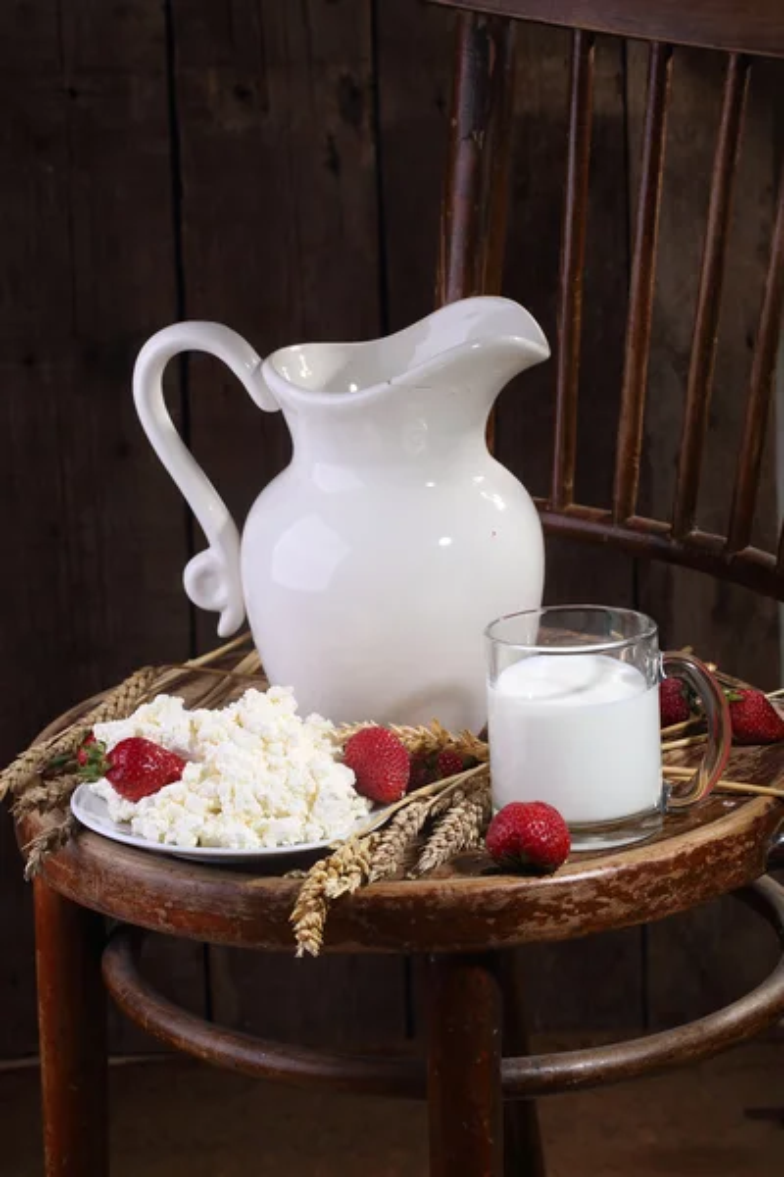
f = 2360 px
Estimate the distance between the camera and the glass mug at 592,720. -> 116 centimeters.
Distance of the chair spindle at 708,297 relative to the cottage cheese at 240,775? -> 52 centimeters.
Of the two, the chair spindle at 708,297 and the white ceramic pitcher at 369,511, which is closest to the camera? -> The white ceramic pitcher.
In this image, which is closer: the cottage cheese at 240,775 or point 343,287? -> The cottage cheese at 240,775.
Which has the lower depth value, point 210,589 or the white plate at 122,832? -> The white plate at 122,832.
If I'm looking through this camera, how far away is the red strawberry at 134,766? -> 117 centimeters.
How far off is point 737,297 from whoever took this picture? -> 191 centimeters.
